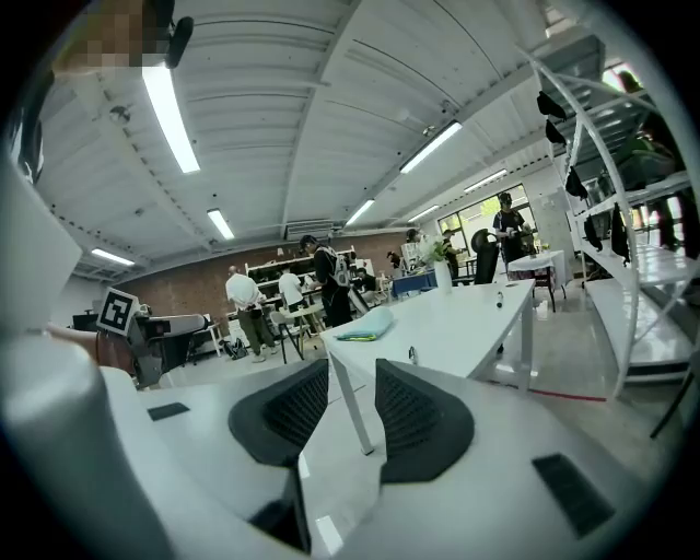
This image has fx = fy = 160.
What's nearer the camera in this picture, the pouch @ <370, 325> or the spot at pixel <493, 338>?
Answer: the spot at pixel <493, 338>
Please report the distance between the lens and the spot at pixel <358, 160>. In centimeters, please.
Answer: roughly 244.3 centimeters
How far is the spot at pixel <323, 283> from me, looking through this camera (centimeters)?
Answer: roughly 196.8 centimeters
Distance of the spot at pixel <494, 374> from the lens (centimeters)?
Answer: roughly 91.3 centimeters
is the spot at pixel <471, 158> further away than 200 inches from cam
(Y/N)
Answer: N
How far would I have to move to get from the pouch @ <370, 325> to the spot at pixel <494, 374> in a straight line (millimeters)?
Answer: roughly 1227 millimeters
